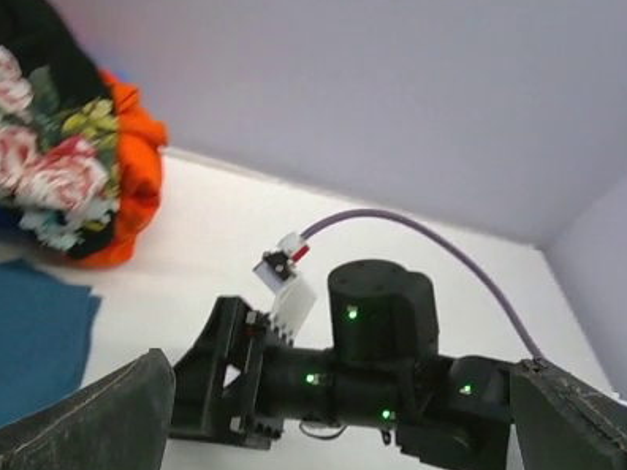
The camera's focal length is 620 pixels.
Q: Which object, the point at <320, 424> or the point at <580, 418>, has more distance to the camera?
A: point at <320, 424>
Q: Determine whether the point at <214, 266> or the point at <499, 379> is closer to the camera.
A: point at <499, 379>
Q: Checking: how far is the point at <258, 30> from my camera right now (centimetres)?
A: 72.9
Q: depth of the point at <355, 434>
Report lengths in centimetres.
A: 64.8
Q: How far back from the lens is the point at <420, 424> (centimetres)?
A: 40.8
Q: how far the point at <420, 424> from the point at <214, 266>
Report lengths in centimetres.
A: 37.9
